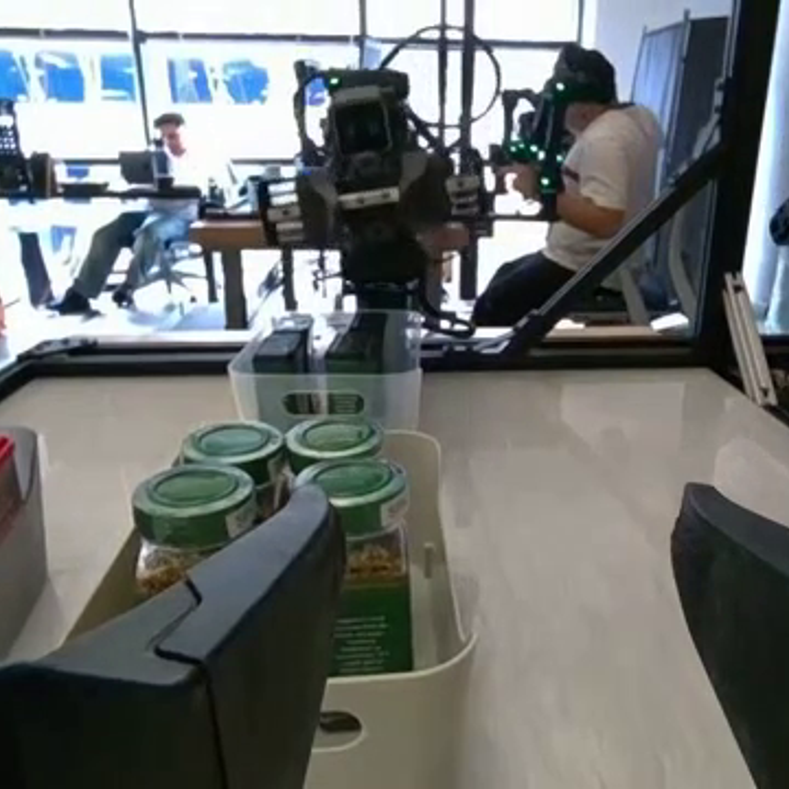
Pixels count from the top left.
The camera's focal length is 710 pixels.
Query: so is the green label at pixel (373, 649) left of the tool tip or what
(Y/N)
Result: Y
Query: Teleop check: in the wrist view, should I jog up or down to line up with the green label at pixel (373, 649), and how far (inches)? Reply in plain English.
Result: Should be 5.3 in down.
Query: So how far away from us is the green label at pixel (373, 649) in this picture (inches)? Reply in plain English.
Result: Looks like 11.3 in.
